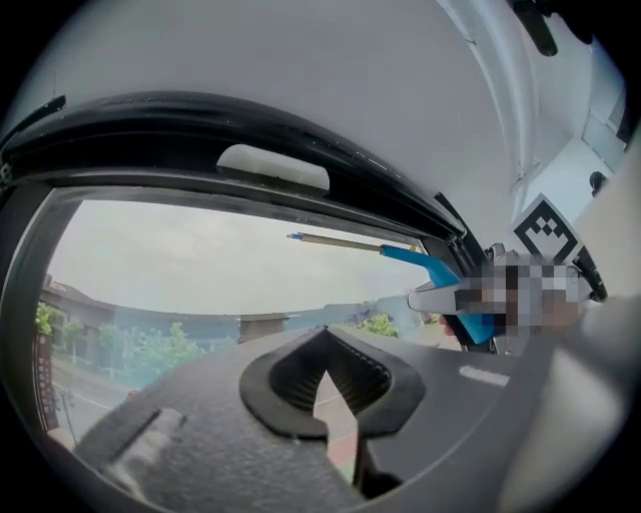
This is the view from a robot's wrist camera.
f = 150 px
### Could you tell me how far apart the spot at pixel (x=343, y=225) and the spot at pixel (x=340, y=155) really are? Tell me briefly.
Roughly 5.7 in.

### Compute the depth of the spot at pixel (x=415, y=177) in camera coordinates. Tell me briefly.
Around 12.2 in.

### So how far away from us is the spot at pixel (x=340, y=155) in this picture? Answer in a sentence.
The depth is 4.1 in.

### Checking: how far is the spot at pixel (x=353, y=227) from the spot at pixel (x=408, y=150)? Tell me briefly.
About 7.9 in.

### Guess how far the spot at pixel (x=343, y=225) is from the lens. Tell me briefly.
Looks like 9.6 in.

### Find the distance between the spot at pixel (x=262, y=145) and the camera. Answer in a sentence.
That's 3.2 in.

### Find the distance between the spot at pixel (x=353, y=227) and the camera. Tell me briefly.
Around 10.0 in.

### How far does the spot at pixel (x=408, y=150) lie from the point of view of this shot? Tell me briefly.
Around 9.6 in.

